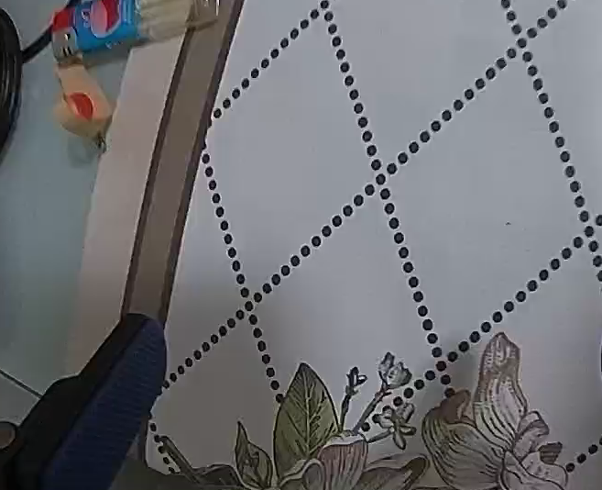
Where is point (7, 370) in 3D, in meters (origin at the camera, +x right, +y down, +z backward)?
(-0.148, 0.067, -0.251)

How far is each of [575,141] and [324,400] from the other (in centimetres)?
12.0

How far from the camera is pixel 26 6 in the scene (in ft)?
0.772

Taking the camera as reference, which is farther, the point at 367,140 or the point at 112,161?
the point at 112,161

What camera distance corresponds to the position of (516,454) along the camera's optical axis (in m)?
0.171

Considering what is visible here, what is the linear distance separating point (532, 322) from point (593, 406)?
0.036 metres

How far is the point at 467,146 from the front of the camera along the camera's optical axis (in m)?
0.170

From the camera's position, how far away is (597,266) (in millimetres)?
158

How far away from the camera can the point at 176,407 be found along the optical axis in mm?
211

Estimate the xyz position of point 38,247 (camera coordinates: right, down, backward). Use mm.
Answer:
(-119, 5, -237)

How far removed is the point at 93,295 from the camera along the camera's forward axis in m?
0.221

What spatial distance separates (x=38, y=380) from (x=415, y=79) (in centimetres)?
21.4

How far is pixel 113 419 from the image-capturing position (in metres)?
0.095

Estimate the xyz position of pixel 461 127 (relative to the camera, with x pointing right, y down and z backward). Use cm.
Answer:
(5.0, -3.7, -17.0)

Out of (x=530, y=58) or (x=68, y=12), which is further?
(x=68, y=12)

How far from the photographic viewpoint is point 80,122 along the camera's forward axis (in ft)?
0.718

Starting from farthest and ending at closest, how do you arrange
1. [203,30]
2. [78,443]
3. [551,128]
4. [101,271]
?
[101,271] > [203,30] > [551,128] > [78,443]

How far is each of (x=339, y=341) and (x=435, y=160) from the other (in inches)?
2.68

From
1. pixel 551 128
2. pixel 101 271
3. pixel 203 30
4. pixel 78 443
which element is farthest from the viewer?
pixel 101 271

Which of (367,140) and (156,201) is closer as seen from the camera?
(367,140)

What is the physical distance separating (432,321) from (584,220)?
0.190ft

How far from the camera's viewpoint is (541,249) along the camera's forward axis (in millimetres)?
164

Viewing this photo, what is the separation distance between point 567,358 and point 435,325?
0.044m
